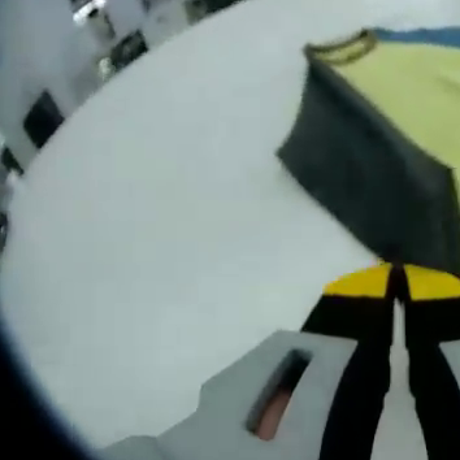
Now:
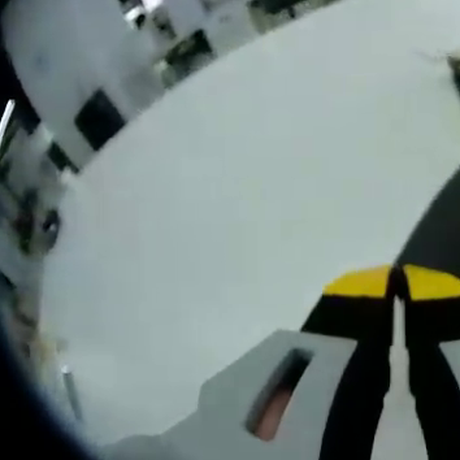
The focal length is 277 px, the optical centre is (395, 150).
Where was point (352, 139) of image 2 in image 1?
[203, 132]
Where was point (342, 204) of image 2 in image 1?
[180, 192]
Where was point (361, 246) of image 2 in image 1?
[184, 231]
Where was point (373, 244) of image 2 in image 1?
[192, 230]
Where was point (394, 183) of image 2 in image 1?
[220, 173]
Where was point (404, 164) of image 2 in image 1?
[234, 154]
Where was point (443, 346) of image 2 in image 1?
on the gripper
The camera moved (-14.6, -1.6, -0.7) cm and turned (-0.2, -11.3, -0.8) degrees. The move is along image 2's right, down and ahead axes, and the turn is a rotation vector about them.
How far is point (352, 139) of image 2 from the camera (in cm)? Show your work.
Same point in image 1: (203, 132)
Lens distortion: too large to triangulate
Depth by eye ≈ 38.4 cm
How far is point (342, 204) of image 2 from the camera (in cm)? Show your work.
Same point in image 1: (180, 192)
Lens distortion: too large to triangulate
Depth by eye ≈ 31.4 cm
